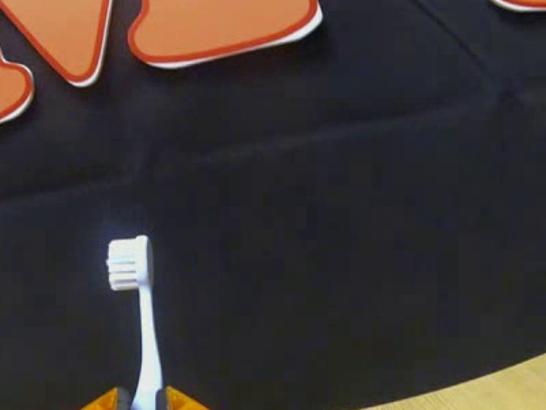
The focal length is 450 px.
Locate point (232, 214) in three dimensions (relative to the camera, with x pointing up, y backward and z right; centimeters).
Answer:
(-0.8, -33.9, -3.1)

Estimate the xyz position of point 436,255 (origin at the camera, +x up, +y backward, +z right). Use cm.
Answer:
(-4.5, -34.8, 14.0)

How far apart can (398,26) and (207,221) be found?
232 mm

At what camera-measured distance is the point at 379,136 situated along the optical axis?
0.33m

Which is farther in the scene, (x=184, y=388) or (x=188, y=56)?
(x=184, y=388)

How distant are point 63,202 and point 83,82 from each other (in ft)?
0.38

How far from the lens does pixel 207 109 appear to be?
320 millimetres

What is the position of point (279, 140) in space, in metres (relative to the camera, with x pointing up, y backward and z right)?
(0.054, -0.327, 0.007)

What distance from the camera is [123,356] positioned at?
370 millimetres

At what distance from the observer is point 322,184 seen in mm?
334

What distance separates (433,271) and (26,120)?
37.2cm

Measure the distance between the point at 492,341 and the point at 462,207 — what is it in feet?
0.50

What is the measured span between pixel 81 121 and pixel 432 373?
16.01 inches

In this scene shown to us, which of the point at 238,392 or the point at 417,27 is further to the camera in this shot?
the point at 238,392

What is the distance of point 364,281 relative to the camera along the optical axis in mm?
352

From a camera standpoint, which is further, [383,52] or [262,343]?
[262,343]

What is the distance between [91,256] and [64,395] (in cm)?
19.3

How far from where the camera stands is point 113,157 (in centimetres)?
32.7

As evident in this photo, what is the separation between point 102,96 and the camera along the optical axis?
0.32 m

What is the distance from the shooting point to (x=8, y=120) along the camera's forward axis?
0.32m

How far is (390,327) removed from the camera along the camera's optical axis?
36.2 cm
